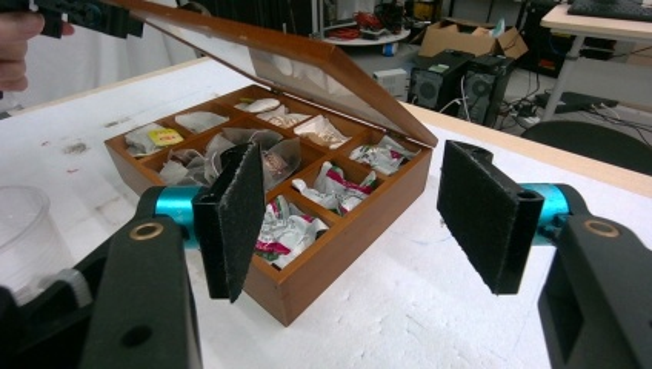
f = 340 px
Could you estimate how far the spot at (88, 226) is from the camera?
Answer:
approx. 0.31 metres
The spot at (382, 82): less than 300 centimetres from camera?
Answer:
yes
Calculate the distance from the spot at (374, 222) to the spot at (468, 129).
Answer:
approx. 0.28 metres
